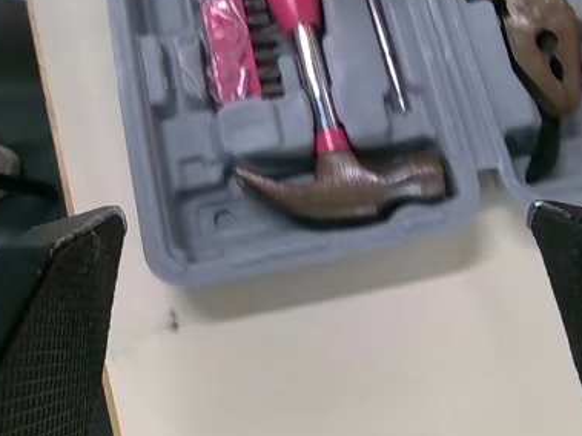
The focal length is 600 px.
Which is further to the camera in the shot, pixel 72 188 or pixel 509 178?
pixel 72 188

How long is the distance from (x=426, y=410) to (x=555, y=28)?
0.146 meters

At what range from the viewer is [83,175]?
0.779 feet

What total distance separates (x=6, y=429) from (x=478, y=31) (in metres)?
0.210

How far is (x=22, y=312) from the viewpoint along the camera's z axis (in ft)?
0.214

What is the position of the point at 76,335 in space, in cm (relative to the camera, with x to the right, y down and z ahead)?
(-2.8, 1.5, 7.9)

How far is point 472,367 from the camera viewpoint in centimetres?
21.3

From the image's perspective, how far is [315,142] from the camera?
221 mm

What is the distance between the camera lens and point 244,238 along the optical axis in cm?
21.6

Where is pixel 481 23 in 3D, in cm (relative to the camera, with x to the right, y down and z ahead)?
(7.2, -7.3, 22.3)

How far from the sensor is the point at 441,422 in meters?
0.211

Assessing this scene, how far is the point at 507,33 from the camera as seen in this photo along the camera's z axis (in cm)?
22.3

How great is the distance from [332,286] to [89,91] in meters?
0.127

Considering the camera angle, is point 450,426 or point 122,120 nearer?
point 450,426

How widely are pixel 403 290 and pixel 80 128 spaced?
0.143 m

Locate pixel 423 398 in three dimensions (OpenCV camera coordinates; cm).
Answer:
(4.5, 6.2, 21.2)

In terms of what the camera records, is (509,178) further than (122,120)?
No

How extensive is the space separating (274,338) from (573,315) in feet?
0.453

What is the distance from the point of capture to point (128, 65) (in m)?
0.227

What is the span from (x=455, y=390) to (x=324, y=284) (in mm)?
57

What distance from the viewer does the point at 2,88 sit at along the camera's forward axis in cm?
37.7
